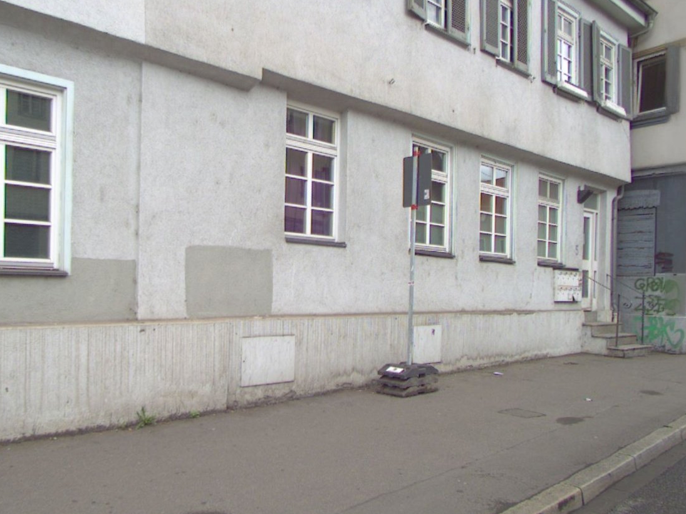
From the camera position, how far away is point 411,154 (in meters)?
8.30

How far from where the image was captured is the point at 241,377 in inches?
259

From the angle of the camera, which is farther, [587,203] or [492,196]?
[587,203]

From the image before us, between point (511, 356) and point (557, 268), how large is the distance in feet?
7.94

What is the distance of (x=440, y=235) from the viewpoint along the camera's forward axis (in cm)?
1004

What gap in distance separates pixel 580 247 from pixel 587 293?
121 cm

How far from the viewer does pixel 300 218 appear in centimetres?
806

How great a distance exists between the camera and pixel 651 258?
1532 cm

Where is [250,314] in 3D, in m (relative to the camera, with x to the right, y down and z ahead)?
(-1.02, 0.61, 6.79)

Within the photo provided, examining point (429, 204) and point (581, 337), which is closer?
point (429, 204)

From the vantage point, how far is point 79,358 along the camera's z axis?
202 inches

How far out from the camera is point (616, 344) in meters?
13.2

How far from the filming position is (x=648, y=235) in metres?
15.4

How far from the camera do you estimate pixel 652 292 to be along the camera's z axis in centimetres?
1521

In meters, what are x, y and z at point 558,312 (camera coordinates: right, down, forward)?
(3.98, 1.03, 12.62)

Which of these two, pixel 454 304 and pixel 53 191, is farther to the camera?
pixel 454 304

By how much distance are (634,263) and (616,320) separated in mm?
2121

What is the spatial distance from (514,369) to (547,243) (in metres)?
3.29

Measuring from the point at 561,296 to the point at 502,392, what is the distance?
5045 millimetres

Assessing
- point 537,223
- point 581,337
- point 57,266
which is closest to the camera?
point 57,266

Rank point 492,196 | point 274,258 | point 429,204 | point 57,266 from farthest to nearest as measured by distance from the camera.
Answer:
point 492,196
point 429,204
point 274,258
point 57,266

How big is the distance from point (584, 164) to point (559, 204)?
0.92 metres

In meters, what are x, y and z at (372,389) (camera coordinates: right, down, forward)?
(0.35, 1.61, 7.94)
